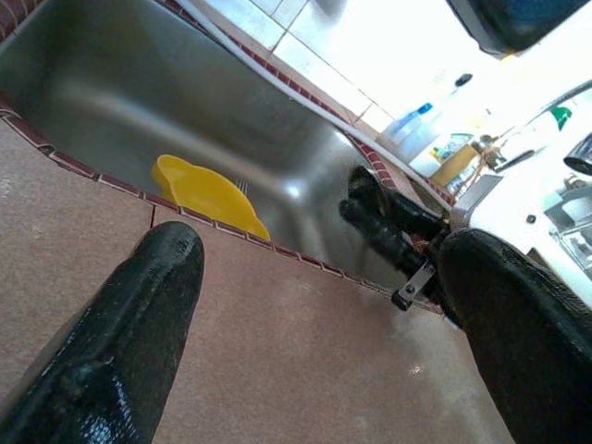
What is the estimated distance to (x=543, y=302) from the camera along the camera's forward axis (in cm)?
6.8

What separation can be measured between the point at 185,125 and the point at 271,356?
0.39 metres

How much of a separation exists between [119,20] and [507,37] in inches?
20.82

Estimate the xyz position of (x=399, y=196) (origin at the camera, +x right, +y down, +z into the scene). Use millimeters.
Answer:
(67, -19, 255)

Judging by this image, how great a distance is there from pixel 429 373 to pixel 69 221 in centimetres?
22.0

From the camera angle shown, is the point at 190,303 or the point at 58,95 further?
the point at 58,95

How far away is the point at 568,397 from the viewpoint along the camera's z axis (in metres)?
0.06

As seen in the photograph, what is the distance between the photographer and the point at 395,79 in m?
0.60

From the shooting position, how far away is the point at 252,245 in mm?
206

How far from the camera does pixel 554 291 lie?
0.07m

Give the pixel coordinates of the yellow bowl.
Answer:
(207,191)

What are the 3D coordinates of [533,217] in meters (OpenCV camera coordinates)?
(0.126, -0.004, 0.201)

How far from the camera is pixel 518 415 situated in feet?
0.23

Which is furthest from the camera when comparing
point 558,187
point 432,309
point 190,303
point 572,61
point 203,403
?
point 558,187

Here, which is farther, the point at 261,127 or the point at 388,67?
the point at 388,67

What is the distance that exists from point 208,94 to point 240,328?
0.37 metres

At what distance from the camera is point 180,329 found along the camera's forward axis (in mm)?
80

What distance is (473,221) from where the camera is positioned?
18.7cm
